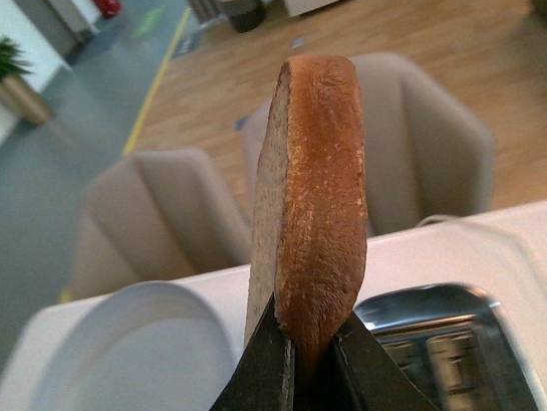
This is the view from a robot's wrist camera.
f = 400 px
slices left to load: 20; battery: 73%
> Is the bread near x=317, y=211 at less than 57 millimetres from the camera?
No
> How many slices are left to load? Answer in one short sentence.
There are 20 slices left to load.
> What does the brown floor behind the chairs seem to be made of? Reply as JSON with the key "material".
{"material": "wood"}
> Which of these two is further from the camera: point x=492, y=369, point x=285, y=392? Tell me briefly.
Point x=492, y=369.
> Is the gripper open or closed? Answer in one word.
Closed
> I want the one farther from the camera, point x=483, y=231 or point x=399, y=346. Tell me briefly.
Point x=483, y=231 lies farther out.
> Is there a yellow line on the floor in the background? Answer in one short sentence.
Yes, a yellow line runs along the floor.
